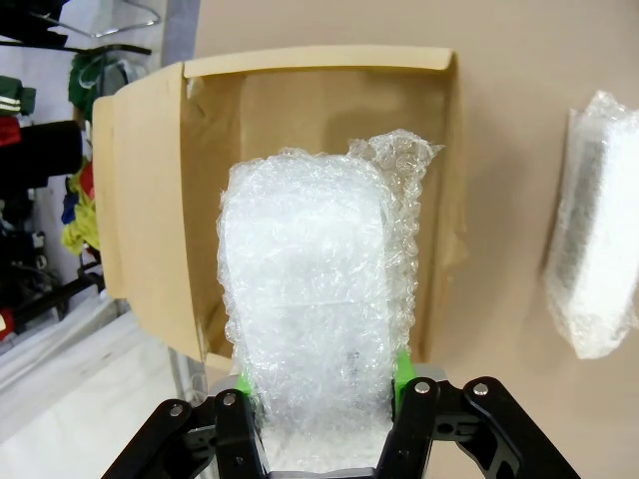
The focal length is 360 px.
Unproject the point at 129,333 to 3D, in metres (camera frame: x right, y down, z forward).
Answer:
(-0.872, 0.399, 1.448)

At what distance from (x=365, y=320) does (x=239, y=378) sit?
0.047m

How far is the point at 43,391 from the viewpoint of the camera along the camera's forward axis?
38.66 inches

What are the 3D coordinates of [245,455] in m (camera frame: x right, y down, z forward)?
(-0.019, 0.051, 0.077)

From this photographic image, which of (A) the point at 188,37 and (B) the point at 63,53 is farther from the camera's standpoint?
(B) the point at 63,53

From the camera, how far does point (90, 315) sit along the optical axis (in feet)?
4.796

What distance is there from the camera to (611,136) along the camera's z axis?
16.9 centimetres

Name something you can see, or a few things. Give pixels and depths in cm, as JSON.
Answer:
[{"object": "open cardboard box", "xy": [150, 199], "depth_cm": 28.4}, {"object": "wrapped clock", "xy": [310, 289], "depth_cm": 10.1}]

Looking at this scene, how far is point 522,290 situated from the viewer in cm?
28.3

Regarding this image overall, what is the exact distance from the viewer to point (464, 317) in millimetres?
305

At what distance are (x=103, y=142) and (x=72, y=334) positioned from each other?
139.3cm

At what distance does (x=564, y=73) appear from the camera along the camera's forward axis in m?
0.223

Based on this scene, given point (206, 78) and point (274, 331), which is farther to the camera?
point (206, 78)

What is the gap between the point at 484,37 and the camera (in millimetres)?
236

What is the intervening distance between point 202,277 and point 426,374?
8.64 inches

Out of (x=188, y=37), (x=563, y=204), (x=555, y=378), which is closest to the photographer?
(x=563, y=204)

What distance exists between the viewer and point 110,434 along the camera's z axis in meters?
1.170

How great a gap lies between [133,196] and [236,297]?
0.260 metres
